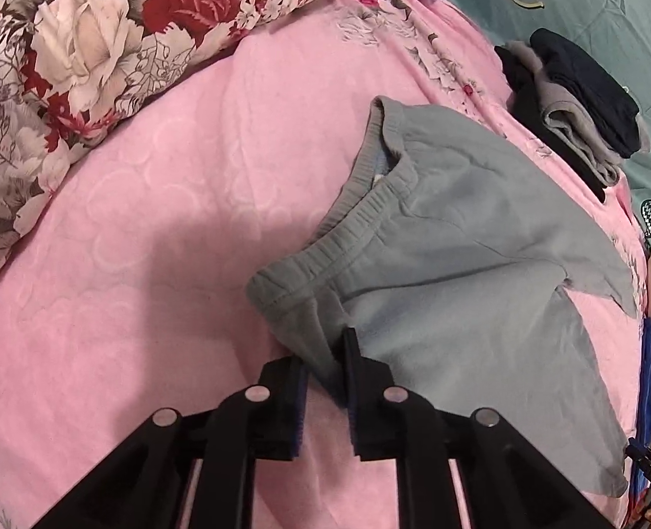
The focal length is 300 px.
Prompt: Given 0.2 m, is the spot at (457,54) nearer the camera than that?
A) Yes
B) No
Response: B

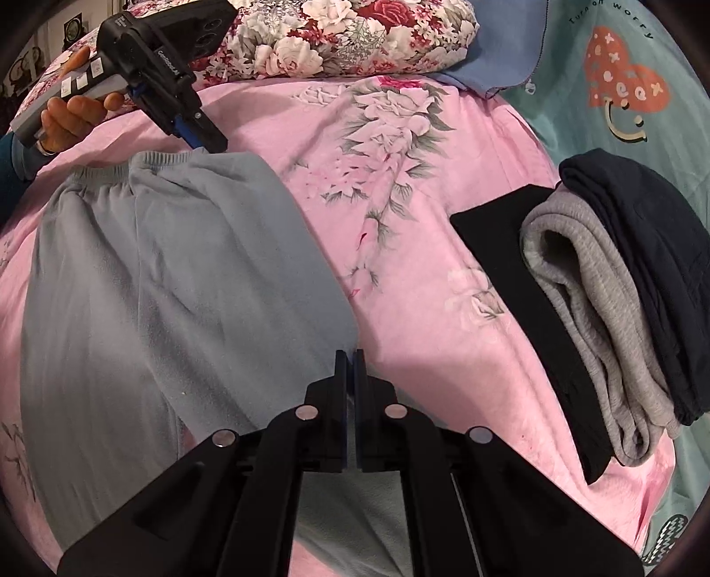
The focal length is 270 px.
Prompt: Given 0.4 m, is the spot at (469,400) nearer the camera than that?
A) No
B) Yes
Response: B

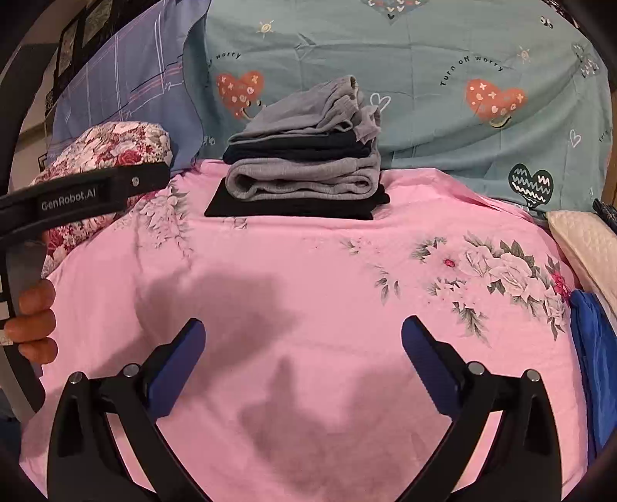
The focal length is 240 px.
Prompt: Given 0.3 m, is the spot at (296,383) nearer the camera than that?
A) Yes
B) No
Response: A

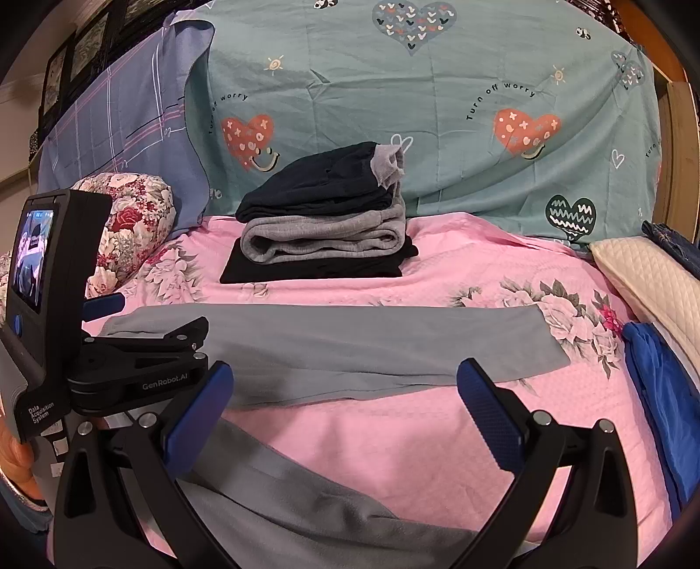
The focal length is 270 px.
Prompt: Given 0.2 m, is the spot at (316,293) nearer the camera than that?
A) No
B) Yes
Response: A

